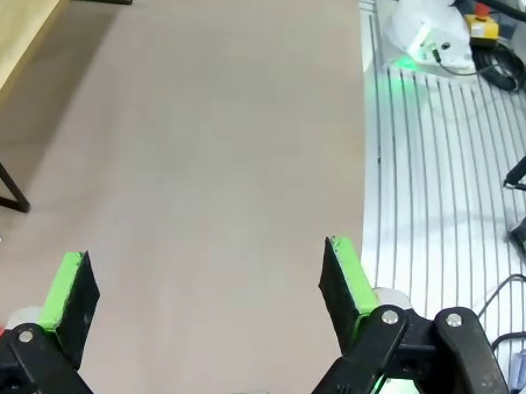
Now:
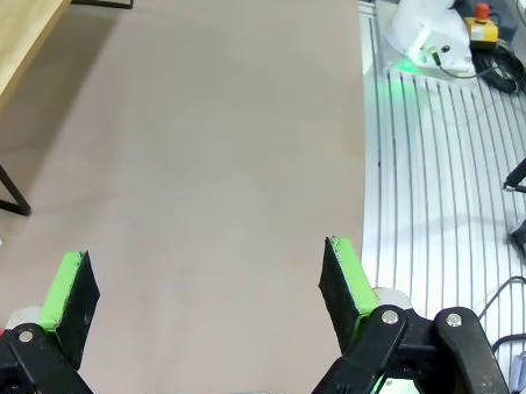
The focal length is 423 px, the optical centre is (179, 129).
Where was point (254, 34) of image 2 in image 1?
[254, 30]
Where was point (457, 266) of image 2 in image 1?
[457, 264]
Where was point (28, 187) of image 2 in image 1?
[27, 184]
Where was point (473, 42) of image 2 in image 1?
[473, 39]
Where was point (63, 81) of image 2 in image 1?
[62, 77]
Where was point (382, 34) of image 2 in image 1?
[382, 31]
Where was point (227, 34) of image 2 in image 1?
[227, 30]
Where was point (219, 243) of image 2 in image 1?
[218, 240]
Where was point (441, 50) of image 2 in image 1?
[441, 47]
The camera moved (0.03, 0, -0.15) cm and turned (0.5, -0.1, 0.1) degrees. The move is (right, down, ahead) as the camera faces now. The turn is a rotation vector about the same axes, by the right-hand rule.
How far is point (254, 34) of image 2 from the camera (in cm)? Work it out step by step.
Same point in image 1: (254, 30)
Lens distortion: small
With the camera's turn undone = (254, 30) rotated by (-0.5, 0.1, -0.1) degrees = (254, 34)
Parallax in x = 254 - 254 = 0 px, too small to triangulate
Depth ≈ 66.3 cm
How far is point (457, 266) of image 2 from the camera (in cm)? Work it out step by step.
Same point in image 1: (457, 264)
Lens distortion: too large to triangulate
Depth ≈ 55.9 cm
